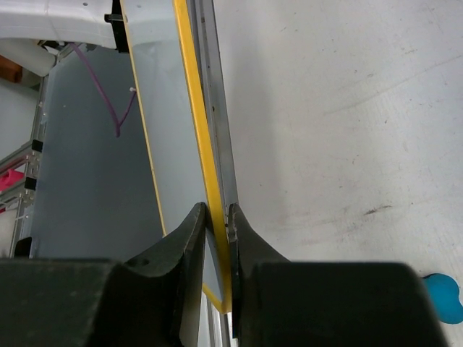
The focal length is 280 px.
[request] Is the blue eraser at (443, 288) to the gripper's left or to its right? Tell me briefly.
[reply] Compared with the jaws, the blue eraser at (443, 288) is off to the right.
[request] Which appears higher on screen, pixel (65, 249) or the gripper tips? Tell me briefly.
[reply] In the shot, the gripper tips appear higher than pixel (65, 249).
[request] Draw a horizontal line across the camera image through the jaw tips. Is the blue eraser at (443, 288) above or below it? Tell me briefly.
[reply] In the camera image, the blue eraser at (443, 288) is below the jaw tips.
